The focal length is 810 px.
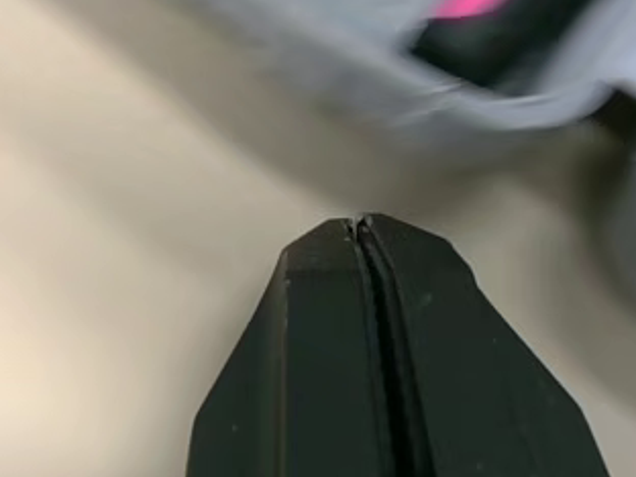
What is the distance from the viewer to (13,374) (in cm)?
9.7

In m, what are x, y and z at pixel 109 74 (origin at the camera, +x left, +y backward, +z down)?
(0.030, -0.114, -0.024)

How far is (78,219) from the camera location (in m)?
0.10

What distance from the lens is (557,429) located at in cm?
6.5

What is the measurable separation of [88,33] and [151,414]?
56mm

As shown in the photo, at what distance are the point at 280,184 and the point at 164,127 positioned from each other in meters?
0.02

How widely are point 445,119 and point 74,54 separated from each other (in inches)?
2.17

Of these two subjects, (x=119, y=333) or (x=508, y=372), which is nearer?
(x=508, y=372)

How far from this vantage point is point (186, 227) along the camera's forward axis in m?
0.11

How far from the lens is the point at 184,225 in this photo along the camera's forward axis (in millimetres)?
107

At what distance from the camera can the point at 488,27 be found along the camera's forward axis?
0.10 metres

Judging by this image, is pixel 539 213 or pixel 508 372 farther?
pixel 539 213

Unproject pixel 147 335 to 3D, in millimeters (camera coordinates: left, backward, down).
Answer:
(21, -101, 12)

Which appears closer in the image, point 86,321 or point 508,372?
point 508,372

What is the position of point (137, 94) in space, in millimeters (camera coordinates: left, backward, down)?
(26, -113, -21)

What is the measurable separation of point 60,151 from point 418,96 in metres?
0.05

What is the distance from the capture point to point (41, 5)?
117 mm

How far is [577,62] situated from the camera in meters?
0.10

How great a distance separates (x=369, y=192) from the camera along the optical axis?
0.11 meters

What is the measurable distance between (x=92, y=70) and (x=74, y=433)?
0.166 ft
